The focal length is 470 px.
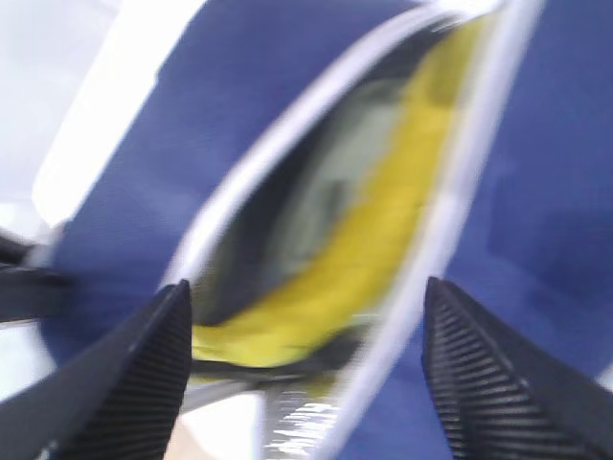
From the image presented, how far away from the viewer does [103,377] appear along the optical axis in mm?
76

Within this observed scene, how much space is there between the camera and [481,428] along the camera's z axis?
0.087 metres

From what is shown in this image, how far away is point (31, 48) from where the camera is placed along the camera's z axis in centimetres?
54.8

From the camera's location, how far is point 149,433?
9.3 centimetres

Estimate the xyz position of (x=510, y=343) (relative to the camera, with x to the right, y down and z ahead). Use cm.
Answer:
(3.7, 2.4, 8.7)

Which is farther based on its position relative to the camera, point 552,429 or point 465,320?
point 465,320

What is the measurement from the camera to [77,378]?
0.076 meters

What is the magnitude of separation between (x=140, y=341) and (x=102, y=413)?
1.7cm

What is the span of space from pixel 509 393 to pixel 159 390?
0.220ft

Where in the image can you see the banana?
[383, 241]

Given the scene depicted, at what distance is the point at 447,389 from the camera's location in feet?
0.339

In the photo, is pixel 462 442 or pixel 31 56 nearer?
pixel 462 442

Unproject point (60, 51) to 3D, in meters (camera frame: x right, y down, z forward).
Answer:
(-0.295, -0.192, 0.564)

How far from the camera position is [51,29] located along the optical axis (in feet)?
1.805

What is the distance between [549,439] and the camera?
0.207 ft

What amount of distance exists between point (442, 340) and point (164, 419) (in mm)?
63

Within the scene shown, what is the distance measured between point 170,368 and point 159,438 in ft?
0.045

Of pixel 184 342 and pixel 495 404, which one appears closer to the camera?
pixel 495 404
